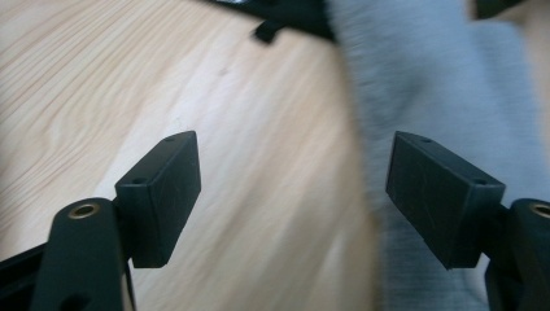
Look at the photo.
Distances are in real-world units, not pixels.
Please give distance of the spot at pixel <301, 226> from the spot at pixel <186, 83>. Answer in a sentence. Going straight from the spot at pixel <301, 226> to the spot at pixel <186, 83> covers 0.10m.
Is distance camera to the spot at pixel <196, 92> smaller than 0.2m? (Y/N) Y
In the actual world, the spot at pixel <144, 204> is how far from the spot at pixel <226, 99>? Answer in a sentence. The 3D distance between the spot at pixel <144, 204> and the spot at pixel <226, 99> comes to 0.09m.
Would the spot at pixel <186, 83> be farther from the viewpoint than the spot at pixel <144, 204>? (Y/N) Y
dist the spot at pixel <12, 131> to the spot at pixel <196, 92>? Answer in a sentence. The distance separating the spot at pixel <12, 131> and the spot at pixel <196, 92> is roughly 0.09m.
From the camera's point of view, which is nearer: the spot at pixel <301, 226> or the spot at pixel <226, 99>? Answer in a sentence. Checking the spot at pixel <301, 226> against the spot at pixel <226, 99>, the one with less depth is the spot at pixel <301, 226>.
